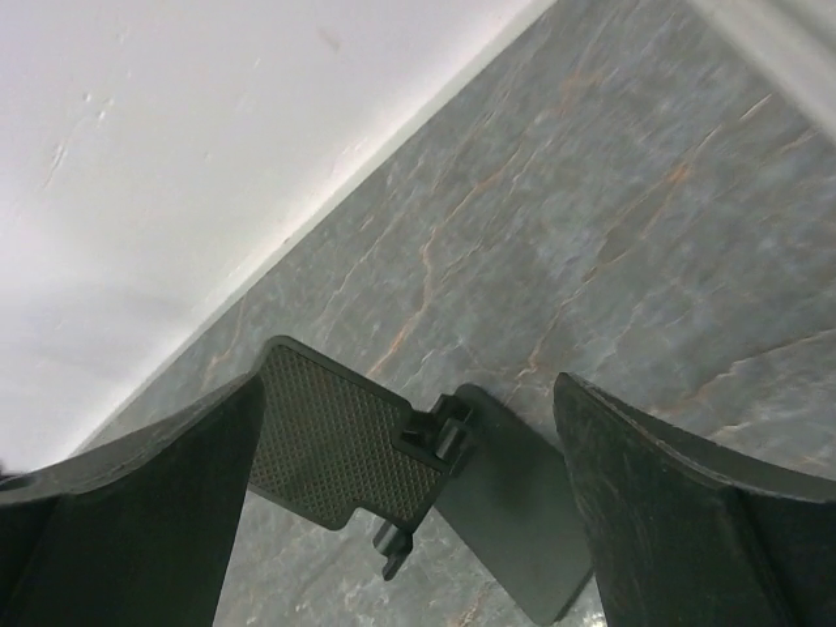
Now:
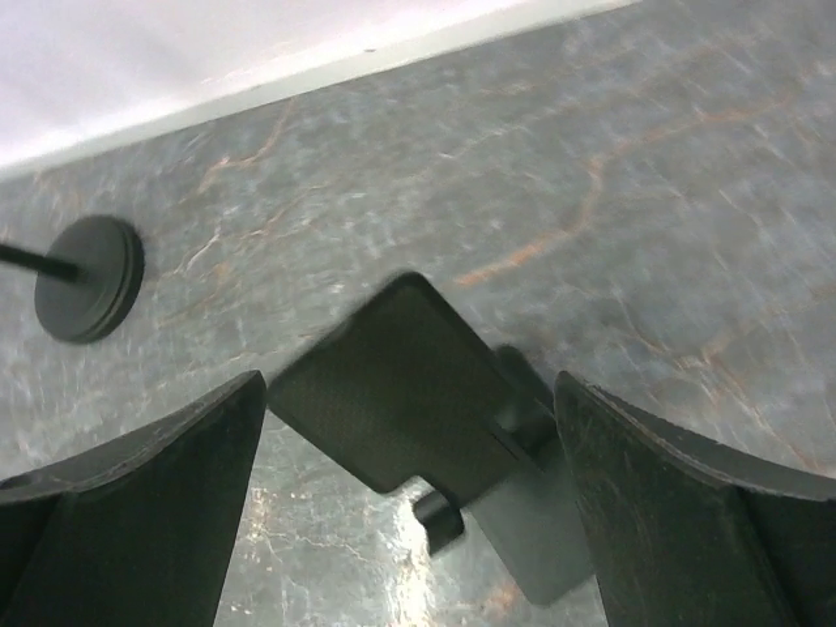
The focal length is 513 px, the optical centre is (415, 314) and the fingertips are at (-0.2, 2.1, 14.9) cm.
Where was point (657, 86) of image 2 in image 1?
[444, 179]
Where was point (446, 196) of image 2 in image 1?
[342, 321]
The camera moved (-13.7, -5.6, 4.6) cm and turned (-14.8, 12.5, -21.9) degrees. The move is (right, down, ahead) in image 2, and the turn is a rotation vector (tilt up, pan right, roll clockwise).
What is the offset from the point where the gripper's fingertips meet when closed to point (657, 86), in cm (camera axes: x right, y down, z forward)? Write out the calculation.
Same point in image 1: (444, 179)
Lens distortion: small
Without the rotation = (444, 179) rotated by (14.8, -12.5, 21.9) degrees = (412, 28)
Parallax in x = 412 - 657 = -245 px
Pixels from centre = 412 - 415 = -3 px
Depth = (focal length * move right - pixels from centre * move ahead) / parallax = (513 * (-13.7) - (-3) * 4.6) / (-245) = (-7028.1 - (-13.8)) / (-245) = -7014.3 / (-245) = 28.6 cm
Right of the camera: about 13.7 cm
Down from the camera: about -12.9 cm
From the fingertips = (right, down, depth) - fingertips = (13.7, -12.9, 28.6) - (-0.2, 2.1, 14.9) = (13.9, -15.0, 13.7) cm
Would closing now pinch that exact spot? no
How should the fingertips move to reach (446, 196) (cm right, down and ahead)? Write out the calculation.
Same point in image 1: (342, 321)
Lens distortion: small
Without the rotation = (342, 321) rotated by (14.8, -12.5, 21.9) degrees = (249, 131)
Parallax in x = 249 - 446 = -197 px
Pixels from centre = 249 - 415 = -166 px
Depth = (focal length * move right - pixels from centre * move ahead) / parallax = (513 * (-13.7) - (-166) * 4.6) / (-197) = (-7028.1 - (-763.6)) / (-197) = -6264.5 / (-197) = 31.8 cm
Right of the camera = (x - centre x) * depth / focal length = (446 - 415) * 31.8 / 513 = 1.9 cm
Down from the camera = (y - centre y) * depth / focal length = (196 - 314) * 31.8 / 513 = -7.3 cm
From the fingertips = (right, down, depth) - fingertips = (1.9, -7.3, 31.8) - (-0.2, 2.1, 14.9) = (2.1, -9.4, 16.9) cm
Would closing now pinch that exact spot? no
